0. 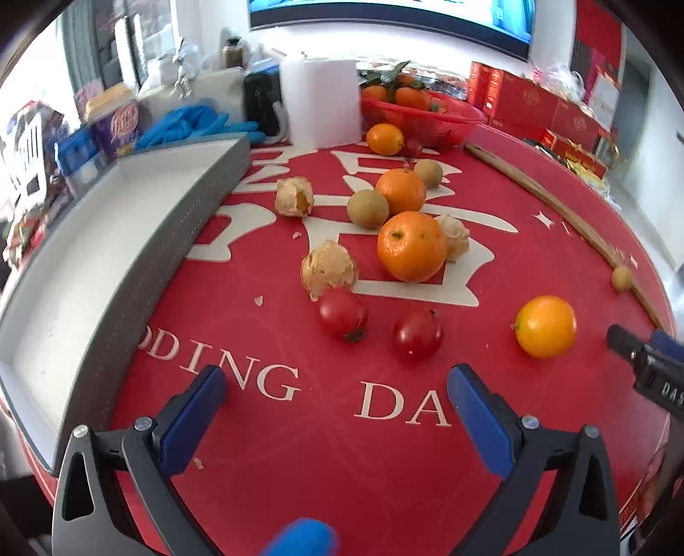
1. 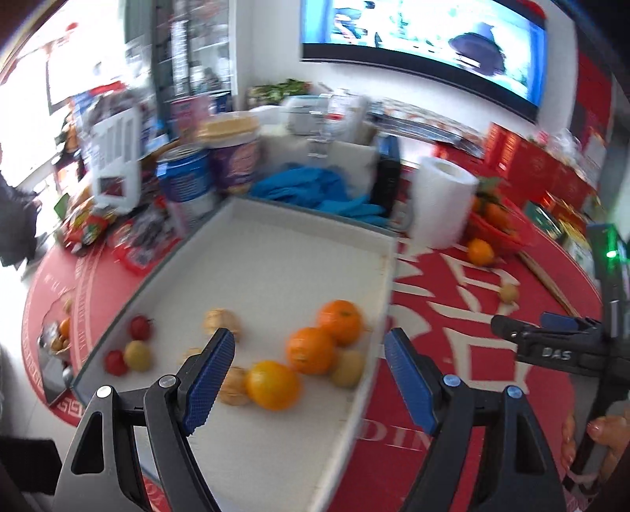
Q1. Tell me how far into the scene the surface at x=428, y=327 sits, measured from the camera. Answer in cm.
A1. 20.4

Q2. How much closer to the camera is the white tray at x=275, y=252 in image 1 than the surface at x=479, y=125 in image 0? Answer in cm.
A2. 7.9

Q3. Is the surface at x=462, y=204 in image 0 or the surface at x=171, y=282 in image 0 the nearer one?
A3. surface at x=171, y=282 in image 0

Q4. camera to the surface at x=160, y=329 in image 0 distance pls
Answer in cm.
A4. 12.4

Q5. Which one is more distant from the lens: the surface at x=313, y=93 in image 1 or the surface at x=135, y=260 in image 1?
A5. surface at x=313, y=93 in image 1

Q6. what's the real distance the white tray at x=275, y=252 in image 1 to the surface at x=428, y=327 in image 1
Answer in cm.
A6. 17.6

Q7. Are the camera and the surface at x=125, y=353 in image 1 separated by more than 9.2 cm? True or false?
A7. True.

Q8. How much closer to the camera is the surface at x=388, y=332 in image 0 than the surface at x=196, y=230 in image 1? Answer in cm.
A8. 11.6

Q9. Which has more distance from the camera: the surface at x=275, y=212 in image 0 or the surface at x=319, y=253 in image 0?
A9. surface at x=275, y=212 in image 0

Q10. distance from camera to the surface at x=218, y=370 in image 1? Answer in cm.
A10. 8.9

